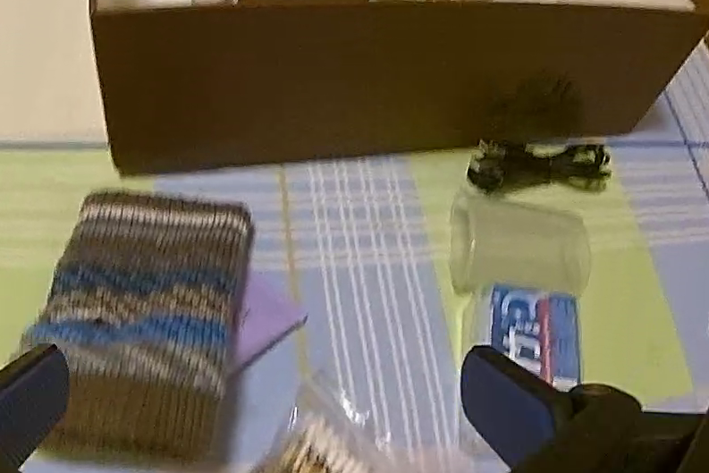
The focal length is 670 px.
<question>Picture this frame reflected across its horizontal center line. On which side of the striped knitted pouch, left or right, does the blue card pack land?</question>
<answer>Right</answer>
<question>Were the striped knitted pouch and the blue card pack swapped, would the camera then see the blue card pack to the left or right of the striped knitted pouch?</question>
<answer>Left</answer>
